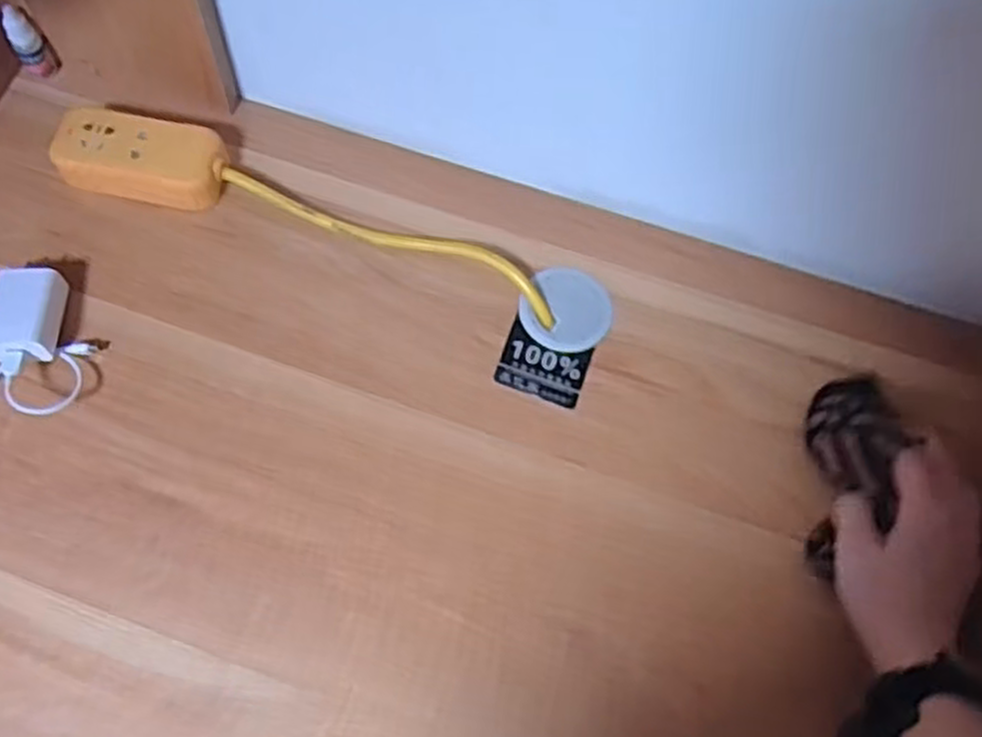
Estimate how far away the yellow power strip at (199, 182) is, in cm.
56.7
